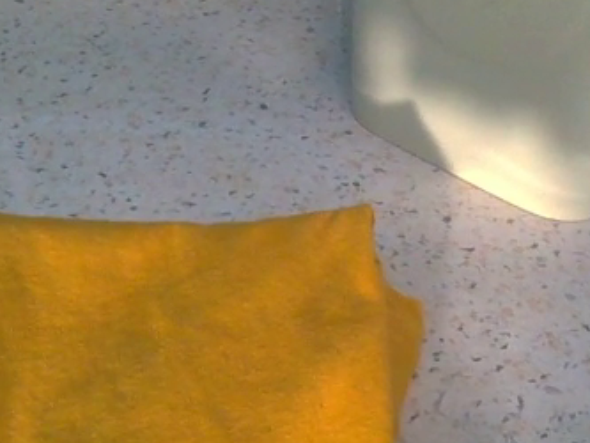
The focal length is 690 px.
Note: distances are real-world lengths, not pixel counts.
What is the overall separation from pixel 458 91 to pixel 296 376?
0.13 meters

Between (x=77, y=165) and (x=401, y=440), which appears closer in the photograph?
(x=401, y=440)

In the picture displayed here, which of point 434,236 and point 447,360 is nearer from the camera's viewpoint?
point 447,360

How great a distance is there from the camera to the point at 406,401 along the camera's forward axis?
19.3 cm

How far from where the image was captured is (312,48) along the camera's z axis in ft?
1.10

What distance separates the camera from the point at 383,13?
0.25 m

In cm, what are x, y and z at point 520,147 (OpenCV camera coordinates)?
(8.0, -2.6, 24.0)

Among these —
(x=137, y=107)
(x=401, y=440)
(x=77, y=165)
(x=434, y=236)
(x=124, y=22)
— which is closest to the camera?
(x=401, y=440)

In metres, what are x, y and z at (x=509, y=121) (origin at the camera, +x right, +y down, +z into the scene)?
(0.074, -0.035, 0.237)

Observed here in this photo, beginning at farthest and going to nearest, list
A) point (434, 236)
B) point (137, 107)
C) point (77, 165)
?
point (137, 107), point (77, 165), point (434, 236)

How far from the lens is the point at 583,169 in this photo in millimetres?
235

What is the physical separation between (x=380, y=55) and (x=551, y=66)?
2.69 inches

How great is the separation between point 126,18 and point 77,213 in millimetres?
138

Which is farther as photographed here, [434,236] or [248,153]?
[248,153]

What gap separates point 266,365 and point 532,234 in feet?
0.41

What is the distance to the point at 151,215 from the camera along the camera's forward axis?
25.0 centimetres

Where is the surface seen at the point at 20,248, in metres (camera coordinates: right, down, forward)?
(-0.072, 0.008, 0.192)

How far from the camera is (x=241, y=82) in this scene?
12.37 inches

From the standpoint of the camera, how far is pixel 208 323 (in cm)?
17.8

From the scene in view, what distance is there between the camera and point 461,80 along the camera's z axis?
0.24m

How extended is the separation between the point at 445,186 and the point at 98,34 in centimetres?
18.3

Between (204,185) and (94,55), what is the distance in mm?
104

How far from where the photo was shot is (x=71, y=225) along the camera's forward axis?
0.668ft
